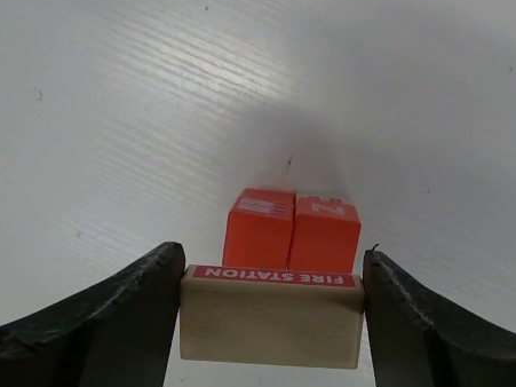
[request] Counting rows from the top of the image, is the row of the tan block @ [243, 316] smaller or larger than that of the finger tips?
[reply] The row number is larger for the tan block @ [243, 316].
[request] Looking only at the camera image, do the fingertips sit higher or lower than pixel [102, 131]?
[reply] The fingertips are lower in the camera image.
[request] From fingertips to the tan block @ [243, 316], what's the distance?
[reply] That's about 0.021 m.
